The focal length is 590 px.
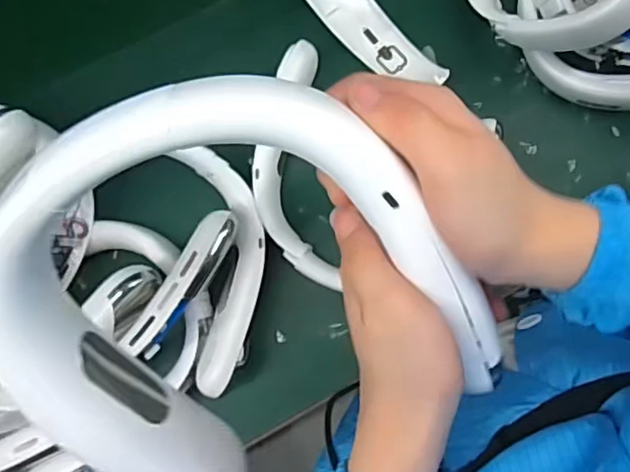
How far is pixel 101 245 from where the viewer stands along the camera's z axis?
567 mm

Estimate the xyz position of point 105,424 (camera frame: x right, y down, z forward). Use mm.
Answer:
(-88, 82, 295)

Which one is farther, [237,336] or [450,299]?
[237,336]

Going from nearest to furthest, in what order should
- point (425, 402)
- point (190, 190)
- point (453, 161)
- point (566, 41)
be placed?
point (453, 161) < point (425, 402) < point (566, 41) < point (190, 190)

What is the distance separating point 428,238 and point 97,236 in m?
0.396

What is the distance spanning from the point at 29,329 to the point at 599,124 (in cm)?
50.7

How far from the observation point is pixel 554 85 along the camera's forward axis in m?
0.539

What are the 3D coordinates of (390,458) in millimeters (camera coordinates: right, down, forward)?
(33, 92, 255)

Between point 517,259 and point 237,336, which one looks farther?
point 237,336

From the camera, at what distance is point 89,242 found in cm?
56.2

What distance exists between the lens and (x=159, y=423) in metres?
0.315

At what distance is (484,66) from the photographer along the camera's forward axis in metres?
0.576

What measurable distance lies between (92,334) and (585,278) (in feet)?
0.721

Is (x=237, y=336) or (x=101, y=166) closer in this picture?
(x=101, y=166)

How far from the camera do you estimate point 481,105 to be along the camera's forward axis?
22.43 inches

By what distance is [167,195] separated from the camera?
574 millimetres

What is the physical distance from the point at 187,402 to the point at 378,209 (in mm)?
160

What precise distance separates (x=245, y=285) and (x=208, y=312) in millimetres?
48

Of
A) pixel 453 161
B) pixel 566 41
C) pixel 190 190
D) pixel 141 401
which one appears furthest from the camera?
pixel 190 190

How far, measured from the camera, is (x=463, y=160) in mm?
221

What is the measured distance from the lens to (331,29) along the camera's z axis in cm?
57.9

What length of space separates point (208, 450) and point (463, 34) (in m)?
0.457

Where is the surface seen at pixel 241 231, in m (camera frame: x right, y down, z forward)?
(-0.061, -0.005, 0.552)
